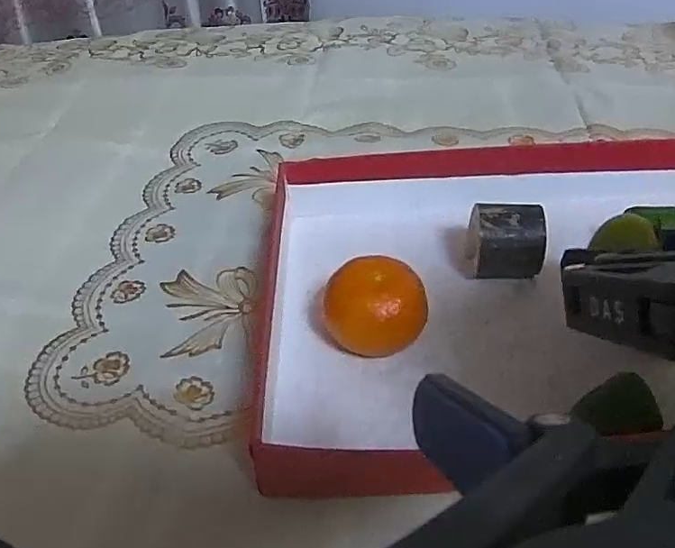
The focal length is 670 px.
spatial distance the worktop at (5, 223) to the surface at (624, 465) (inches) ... 15.3
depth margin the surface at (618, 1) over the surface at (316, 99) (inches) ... 22.6
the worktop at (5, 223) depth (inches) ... 15.1
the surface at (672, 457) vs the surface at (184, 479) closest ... surface at (672, 457)
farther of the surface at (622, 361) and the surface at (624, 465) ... surface at (622, 361)
